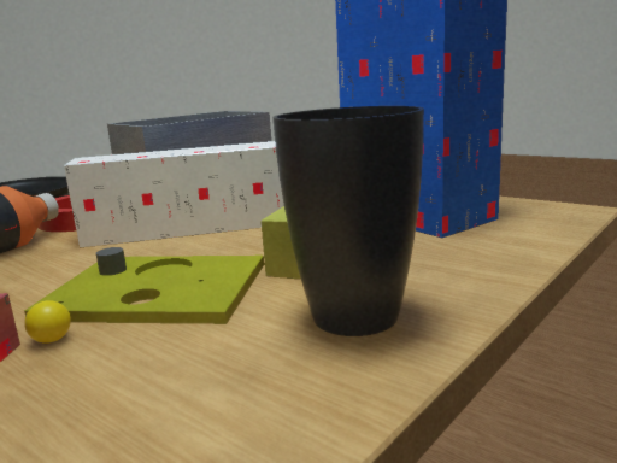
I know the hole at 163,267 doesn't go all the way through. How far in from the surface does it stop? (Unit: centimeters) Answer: 0.6 centimetres
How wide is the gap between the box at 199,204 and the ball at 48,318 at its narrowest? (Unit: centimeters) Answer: 20.2 centimetres
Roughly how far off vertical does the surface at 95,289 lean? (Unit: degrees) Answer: 90 degrees
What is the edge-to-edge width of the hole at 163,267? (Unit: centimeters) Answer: 4.8 centimetres
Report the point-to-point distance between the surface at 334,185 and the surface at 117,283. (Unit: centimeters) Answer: 22.1 centimetres
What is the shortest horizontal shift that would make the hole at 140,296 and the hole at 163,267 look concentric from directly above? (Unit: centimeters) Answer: 6.0 centimetres
